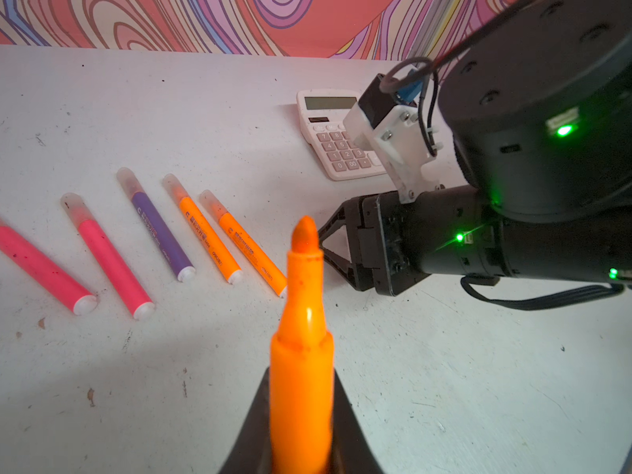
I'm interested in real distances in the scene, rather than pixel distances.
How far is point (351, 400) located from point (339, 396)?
15.2 centimetres

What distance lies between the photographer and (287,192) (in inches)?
12.55

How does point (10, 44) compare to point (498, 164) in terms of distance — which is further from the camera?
point (10, 44)

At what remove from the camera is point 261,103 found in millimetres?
417

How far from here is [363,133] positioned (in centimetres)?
20.8

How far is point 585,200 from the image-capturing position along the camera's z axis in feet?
0.353

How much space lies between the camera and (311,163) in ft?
1.196

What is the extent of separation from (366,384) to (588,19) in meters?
0.225

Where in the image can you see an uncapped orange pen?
(301, 328)

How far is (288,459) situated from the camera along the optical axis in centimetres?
6.2

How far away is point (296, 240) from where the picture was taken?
0.067m

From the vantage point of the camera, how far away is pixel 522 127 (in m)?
0.093

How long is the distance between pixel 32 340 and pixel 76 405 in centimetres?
5.4

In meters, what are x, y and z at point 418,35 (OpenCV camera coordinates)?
(0.280, -0.522, 0.747)

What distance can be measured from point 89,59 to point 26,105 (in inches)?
5.07

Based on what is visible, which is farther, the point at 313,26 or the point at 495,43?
the point at 313,26

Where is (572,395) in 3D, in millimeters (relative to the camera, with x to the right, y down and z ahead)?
(245, 142, 274)

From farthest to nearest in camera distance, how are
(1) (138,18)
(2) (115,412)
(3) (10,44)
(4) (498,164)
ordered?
(1) (138,18), (3) (10,44), (2) (115,412), (4) (498,164)
